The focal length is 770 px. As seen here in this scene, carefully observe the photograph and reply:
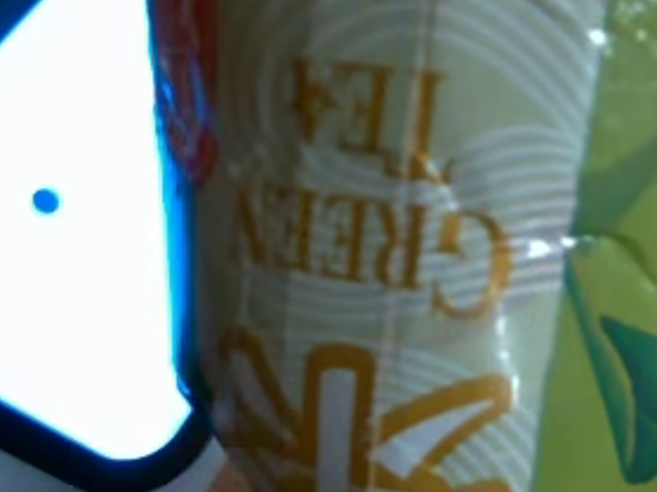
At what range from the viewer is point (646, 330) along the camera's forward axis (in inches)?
2.27

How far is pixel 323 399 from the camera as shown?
5.8cm

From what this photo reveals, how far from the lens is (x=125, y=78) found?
13.7 centimetres

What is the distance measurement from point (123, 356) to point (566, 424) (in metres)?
0.097

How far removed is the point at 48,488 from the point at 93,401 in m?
0.015

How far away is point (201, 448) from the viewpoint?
14.5 centimetres

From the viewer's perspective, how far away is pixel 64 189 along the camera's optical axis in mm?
132

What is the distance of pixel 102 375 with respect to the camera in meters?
0.136

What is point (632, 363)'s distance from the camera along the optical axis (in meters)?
0.058

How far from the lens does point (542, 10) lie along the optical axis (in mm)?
53

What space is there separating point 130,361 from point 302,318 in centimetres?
8.8

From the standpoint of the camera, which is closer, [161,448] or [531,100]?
[531,100]

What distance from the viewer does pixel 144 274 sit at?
14.0 centimetres

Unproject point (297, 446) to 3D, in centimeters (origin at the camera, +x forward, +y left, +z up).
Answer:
(5.9, 0.2, -1.6)

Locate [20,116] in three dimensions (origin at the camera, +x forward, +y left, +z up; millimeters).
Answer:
(128, 47, 20)

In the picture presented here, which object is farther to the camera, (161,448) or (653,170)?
(161,448)

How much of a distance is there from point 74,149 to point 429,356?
0.094 m

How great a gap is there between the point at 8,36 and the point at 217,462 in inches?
3.18

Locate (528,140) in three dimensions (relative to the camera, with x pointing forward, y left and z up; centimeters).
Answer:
(5.4, -1.4, 0.8)

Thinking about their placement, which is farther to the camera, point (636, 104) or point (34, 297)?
point (34, 297)

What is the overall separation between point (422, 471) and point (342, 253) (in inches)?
0.69
